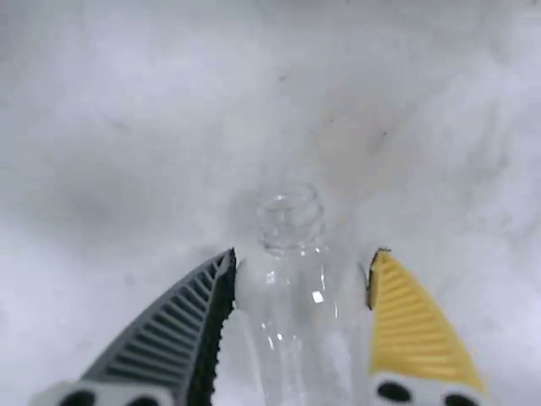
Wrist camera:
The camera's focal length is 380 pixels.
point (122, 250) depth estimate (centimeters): 14.6
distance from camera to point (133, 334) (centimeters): 9.1
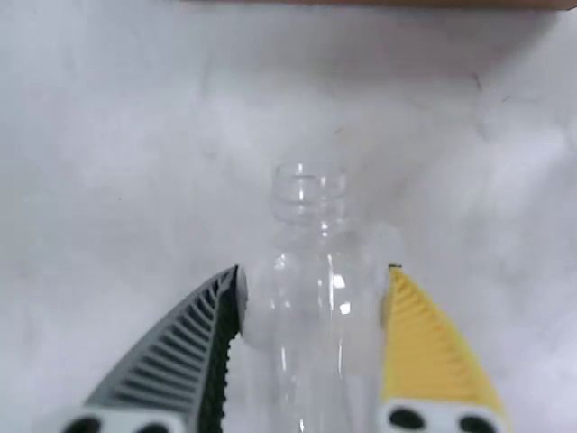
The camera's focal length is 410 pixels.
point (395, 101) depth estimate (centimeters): 16.1
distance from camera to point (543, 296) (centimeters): 17.3
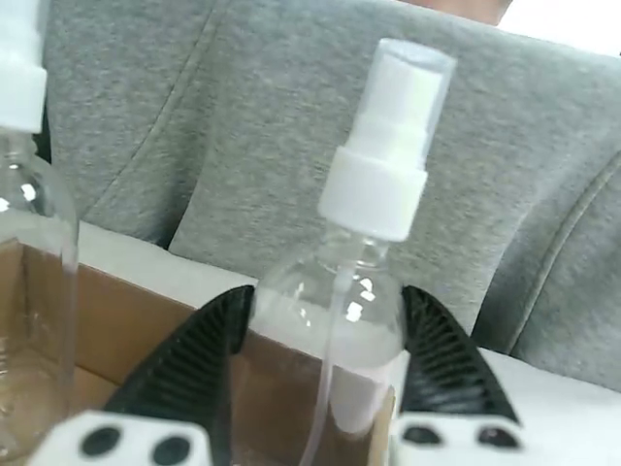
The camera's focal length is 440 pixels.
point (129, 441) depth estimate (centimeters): 7.0
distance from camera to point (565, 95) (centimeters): 20.5
